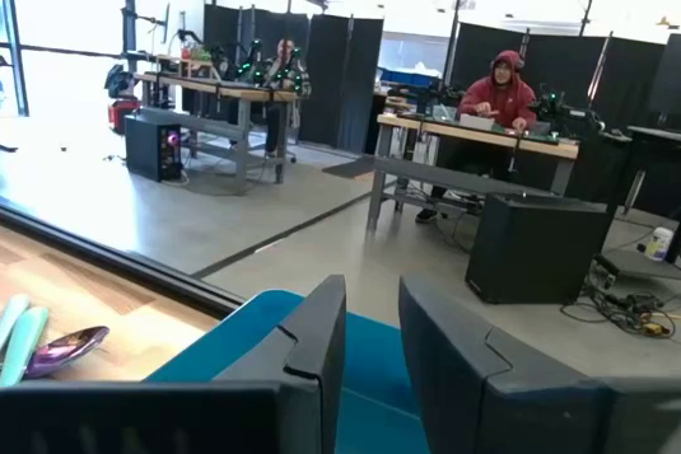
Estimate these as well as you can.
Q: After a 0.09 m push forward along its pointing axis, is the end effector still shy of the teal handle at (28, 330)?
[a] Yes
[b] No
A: [a]
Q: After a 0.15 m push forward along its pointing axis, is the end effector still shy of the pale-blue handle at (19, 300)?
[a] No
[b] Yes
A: [b]
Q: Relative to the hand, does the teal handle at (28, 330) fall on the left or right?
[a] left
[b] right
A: [a]
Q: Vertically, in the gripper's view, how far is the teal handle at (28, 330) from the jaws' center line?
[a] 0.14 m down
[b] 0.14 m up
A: [a]
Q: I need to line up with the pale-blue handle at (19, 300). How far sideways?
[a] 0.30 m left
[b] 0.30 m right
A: [a]
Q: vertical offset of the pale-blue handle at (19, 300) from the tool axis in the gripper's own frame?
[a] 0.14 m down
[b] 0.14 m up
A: [a]
